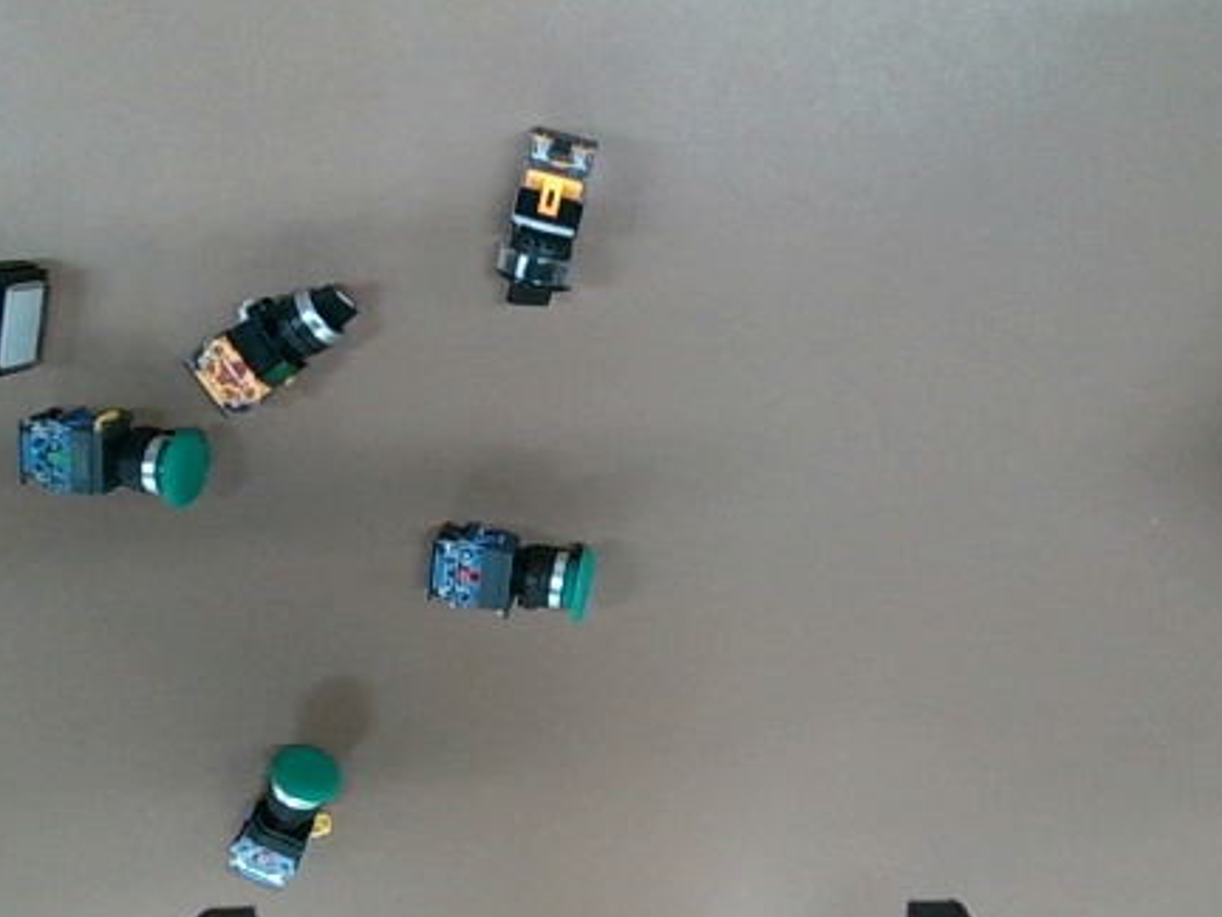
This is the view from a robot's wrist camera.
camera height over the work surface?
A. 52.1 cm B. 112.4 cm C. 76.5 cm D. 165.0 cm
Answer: A.
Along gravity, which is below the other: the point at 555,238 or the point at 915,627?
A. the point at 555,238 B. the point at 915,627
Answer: B.
